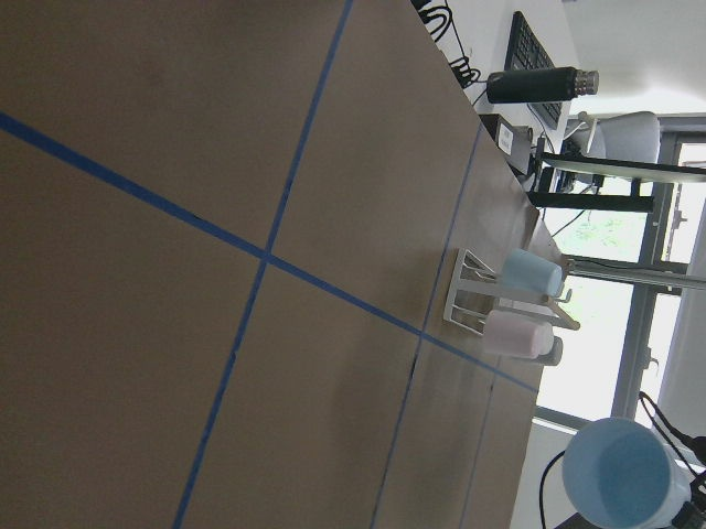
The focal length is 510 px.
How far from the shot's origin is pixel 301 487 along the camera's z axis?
2.124 ft

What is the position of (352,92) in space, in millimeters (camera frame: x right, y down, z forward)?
(-1, -212, 620)

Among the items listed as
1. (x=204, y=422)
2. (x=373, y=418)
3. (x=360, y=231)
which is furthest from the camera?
(x=373, y=418)

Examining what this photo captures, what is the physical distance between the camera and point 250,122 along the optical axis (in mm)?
500

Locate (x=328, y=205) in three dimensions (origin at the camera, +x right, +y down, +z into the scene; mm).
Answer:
(-30, -74, 612)

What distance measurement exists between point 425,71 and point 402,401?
1.680 feet

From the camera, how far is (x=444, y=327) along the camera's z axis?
919 mm

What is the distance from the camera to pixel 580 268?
1502 mm

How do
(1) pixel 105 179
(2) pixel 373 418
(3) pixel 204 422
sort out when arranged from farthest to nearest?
(2) pixel 373 418 > (3) pixel 204 422 > (1) pixel 105 179

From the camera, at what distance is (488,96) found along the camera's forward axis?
117.8cm

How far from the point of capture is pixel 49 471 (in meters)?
0.391

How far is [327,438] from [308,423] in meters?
0.052

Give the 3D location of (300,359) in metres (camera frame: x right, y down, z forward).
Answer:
(-0.063, 0.111, 0.613)

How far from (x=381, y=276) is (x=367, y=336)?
8.8cm

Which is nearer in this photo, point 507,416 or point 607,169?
point 607,169

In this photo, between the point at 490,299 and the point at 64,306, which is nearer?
the point at 64,306

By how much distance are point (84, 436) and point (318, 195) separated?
1.106 feet

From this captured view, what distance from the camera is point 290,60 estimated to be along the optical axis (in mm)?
531

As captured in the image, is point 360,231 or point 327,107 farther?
point 360,231

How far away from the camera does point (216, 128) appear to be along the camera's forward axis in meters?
0.469

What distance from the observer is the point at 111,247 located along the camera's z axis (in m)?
0.407

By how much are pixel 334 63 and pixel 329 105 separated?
4.8cm

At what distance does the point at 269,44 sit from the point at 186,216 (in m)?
0.192
